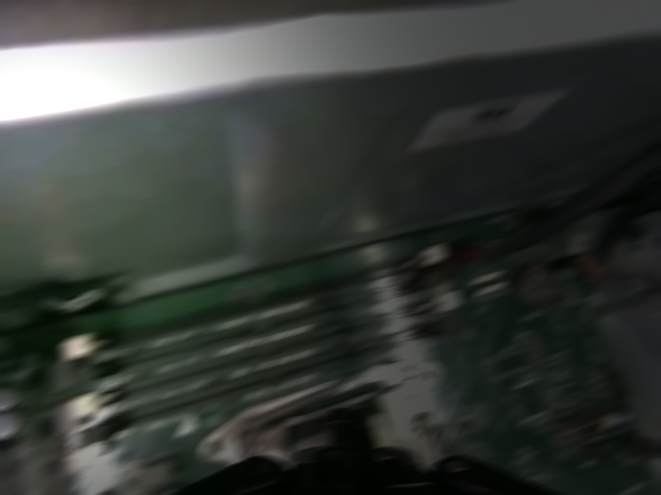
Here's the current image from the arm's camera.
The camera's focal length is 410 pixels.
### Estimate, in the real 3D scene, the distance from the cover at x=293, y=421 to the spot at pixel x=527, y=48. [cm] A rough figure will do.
15 centimeters

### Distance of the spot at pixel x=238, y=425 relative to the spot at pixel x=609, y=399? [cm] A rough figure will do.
18 centimeters

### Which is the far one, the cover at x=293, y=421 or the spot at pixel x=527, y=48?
The cover at x=293, y=421

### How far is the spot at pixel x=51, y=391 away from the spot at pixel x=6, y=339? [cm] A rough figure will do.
3 centimeters

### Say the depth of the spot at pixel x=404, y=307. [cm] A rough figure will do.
18 centimeters

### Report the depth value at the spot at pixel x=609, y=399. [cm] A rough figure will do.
20 centimeters

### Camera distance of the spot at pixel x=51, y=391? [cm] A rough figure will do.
15 centimeters

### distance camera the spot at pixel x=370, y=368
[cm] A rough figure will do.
18 centimeters

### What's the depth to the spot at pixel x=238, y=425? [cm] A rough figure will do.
16 centimeters

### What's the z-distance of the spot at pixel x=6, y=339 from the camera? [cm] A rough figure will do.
15 centimeters

